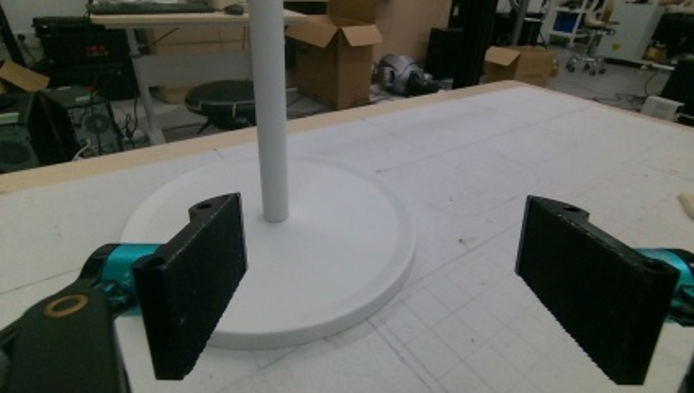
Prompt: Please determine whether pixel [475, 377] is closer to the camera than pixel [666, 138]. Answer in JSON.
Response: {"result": true}

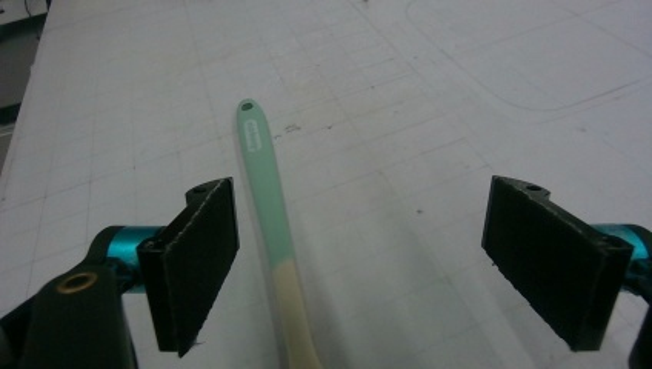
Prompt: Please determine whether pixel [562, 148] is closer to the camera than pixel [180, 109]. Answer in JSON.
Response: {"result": true}

